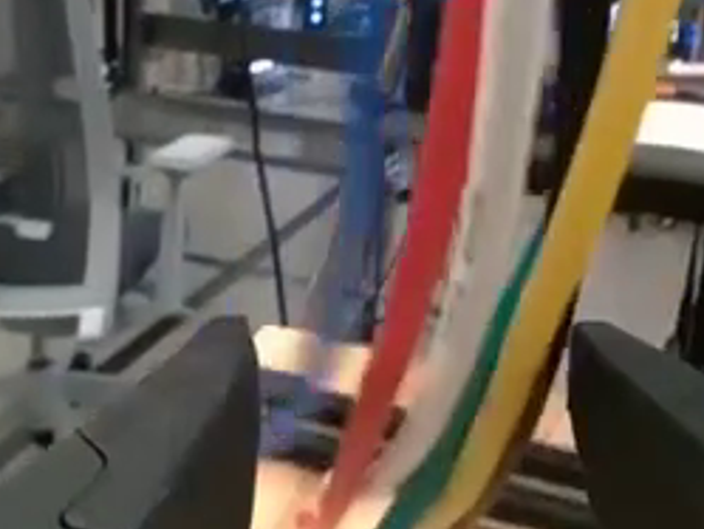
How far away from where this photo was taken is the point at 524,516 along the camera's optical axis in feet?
1.981

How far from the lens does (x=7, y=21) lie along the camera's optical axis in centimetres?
149.6

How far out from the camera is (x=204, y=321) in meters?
2.538

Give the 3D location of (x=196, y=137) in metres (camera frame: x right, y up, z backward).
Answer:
(-0.313, 0.258, -1.832)

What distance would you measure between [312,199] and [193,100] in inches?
22.69

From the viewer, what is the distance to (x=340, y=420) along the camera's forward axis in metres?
0.678

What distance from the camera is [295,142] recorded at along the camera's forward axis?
3.301m

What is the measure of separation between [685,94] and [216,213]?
2.321 metres

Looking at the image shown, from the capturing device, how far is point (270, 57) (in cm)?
312.7

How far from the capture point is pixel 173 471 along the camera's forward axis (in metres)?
0.069

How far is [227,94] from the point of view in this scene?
132.47 inches

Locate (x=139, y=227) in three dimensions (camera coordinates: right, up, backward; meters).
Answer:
(-0.422, 0.075, -1.821)

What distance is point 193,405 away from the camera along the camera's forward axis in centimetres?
8.1

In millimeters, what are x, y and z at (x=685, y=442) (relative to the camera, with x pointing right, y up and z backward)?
(29, -15, -80)
